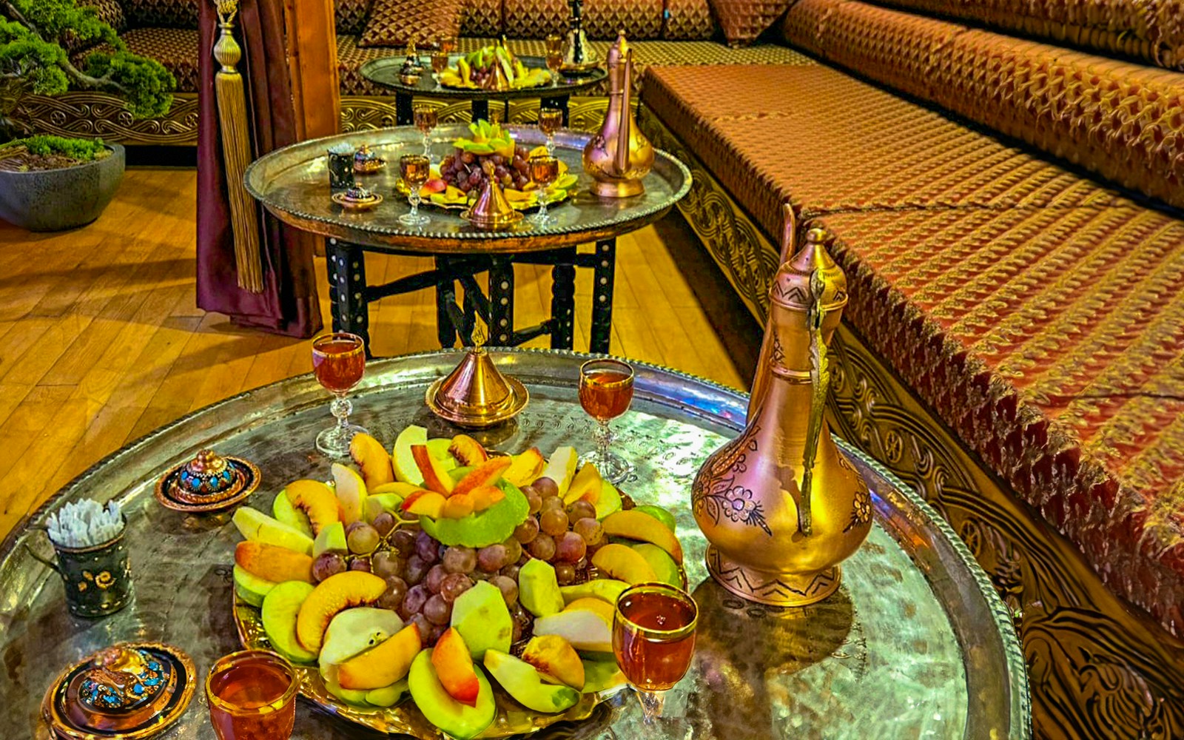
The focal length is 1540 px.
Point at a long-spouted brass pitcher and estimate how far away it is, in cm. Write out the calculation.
Position in the image: (787, 456)
Opposite edges: (769, 601), (816, 229)
Size in the image = √((816 - 769)² + (601 - 229)²) = 375 px
True size ≈ 36.8 cm
Depth = focal length × true size / size in the image = 1540 × 36.8 / 375 = 151.1 cm
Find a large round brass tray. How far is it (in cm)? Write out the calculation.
Position in the image: (450, 231)
Opposite edges: (248, 189), (674, 203)
Size in the image = √((674 - 248)² + (203 - 189)²) = 426 px
True size ≈ 65.1 cm
Depth = focal length × true size / size in the image = 1540 × 65.1 / 426 = 235.3 cm
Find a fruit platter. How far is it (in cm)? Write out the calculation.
Position in the image: (505, 165)
Opposite edges: (400, 181), (578, 179)
Size in the image = √((578 - 400)² + (181 - 179)²) = 178 px
True size ≈ 27.7 cm
Depth = focal length × true size / size in the image = 1540 × 27.7 / 178 = 239.7 cm
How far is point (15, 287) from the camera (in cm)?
307.1
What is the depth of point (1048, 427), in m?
1.84
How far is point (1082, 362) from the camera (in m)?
1.98
